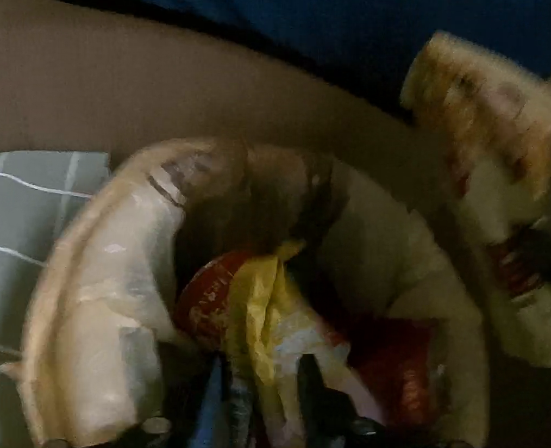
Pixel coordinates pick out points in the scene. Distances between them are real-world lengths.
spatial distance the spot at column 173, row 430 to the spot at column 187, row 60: 162 mm
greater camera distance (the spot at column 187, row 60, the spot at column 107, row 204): the spot at column 187, row 60
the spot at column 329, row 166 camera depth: 199 mm
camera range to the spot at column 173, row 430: 68 mm
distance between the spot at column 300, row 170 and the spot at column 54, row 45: 150 mm
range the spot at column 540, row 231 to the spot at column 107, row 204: 164 mm
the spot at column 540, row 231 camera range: 96 mm
